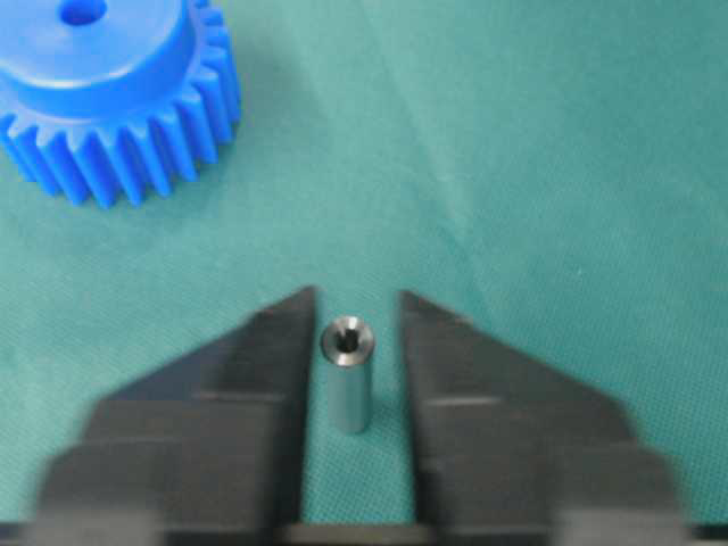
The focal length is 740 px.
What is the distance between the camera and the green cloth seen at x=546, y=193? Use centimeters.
23.4 centimeters
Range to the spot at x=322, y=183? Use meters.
0.237 meters
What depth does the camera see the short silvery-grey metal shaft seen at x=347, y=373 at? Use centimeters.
15.4 centimeters
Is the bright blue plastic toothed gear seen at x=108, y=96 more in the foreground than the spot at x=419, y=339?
No
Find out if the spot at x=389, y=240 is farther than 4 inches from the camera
Yes
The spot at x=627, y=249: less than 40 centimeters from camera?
Yes
